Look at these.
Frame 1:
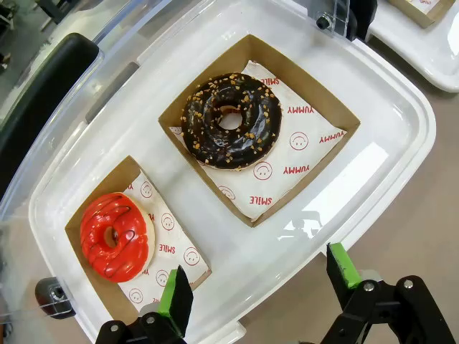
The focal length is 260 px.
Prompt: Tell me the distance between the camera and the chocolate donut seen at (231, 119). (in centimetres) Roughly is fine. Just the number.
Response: 25

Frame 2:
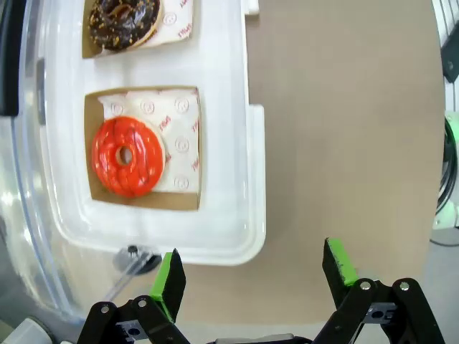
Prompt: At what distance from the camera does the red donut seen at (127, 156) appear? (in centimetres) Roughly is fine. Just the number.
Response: 26

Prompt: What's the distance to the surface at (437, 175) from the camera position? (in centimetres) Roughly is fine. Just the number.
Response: 28

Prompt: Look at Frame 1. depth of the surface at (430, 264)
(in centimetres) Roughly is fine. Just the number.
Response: 21

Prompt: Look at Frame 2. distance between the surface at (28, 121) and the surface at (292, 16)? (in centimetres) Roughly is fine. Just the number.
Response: 35

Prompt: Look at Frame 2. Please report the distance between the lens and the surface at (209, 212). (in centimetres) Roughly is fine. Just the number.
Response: 29

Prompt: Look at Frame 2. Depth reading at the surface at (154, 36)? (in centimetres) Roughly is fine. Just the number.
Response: 24

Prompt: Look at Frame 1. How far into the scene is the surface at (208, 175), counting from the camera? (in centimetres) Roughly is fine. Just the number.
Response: 24

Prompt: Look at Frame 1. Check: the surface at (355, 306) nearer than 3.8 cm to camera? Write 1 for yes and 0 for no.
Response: 0

